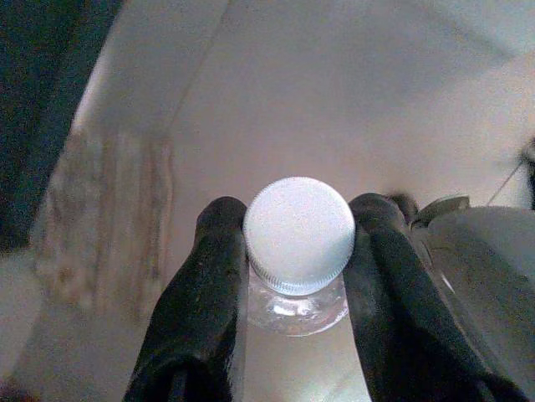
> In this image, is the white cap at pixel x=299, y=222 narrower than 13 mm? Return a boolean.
False
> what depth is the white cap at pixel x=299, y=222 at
About 85 mm.
